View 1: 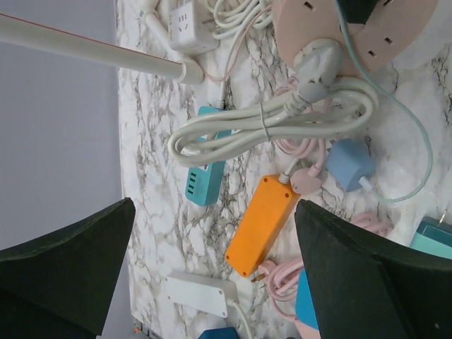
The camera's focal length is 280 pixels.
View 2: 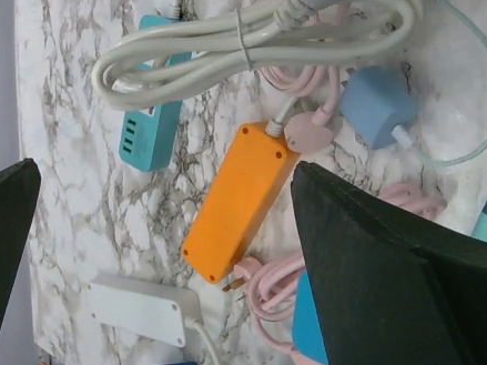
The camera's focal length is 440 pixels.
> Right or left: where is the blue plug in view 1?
right
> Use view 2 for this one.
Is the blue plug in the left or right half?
right
